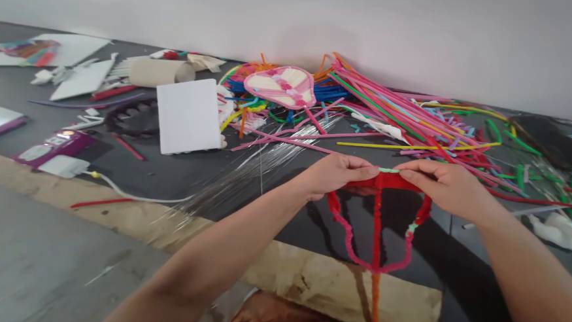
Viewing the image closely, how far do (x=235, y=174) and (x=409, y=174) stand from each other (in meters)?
0.284

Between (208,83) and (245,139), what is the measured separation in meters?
0.156

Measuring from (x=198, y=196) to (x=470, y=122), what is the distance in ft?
1.897

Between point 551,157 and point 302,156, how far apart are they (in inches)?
18.97

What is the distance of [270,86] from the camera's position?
440mm

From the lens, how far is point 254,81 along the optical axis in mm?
444

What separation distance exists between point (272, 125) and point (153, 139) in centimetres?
23.8

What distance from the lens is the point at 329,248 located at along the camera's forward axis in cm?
31.3

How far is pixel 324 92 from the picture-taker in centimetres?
44.5

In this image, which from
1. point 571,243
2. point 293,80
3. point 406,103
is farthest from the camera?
point 293,80

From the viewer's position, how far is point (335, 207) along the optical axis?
0.296m

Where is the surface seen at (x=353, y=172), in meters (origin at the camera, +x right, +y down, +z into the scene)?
(0.094, 0.022, 0.279)

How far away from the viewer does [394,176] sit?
0.916 feet

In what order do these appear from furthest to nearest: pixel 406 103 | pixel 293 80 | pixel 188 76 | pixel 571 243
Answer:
1. pixel 188 76
2. pixel 293 80
3. pixel 406 103
4. pixel 571 243

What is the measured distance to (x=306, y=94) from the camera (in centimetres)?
43.3

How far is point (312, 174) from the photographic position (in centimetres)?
28.2

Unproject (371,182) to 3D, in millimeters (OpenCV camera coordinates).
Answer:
(122, 41, 285)

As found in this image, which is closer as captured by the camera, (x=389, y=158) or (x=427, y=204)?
(x=427, y=204)

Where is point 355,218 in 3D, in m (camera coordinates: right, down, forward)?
(0.109, 0.117, 0.327)

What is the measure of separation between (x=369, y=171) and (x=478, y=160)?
0.243 m

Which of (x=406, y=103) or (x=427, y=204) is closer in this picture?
(x=427, y=204)

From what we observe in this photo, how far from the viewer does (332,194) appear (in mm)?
299
